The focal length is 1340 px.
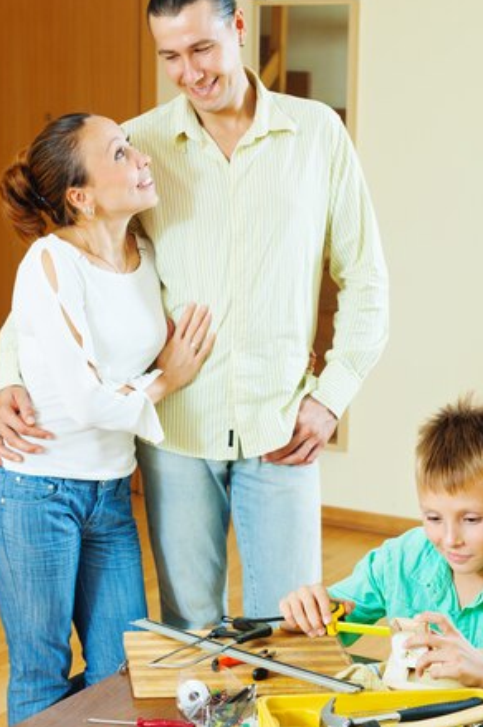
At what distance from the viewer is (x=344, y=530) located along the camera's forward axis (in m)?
4.86

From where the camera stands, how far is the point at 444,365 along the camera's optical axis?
181 inches

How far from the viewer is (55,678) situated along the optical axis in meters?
2.30

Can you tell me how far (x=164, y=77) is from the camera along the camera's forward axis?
16.4 ft

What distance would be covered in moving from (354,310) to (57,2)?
10.3 ft

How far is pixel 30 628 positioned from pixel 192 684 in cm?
72

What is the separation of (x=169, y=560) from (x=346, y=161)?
30.5 inches

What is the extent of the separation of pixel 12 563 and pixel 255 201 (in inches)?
29.3

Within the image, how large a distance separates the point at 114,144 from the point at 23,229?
0.74ft

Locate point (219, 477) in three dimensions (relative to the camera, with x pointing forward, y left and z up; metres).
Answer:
(2.38, 0.04, -0.20)

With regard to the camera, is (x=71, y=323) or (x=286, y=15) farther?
(x=286, y=15)

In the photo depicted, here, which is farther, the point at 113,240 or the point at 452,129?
the point at 452,129

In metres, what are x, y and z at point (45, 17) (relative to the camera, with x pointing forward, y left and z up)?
(5.20, 0.75, 1.32)

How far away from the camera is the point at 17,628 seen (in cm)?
227

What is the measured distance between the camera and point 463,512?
190 cm

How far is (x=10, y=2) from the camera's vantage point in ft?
17.2

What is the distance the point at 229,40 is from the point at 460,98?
2414 millimetres

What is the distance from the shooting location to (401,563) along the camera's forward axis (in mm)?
2013

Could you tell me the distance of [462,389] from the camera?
15.0 feet

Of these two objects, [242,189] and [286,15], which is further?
[286,15]

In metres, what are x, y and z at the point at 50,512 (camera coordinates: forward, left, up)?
(2.24, 0.32, -0.25)
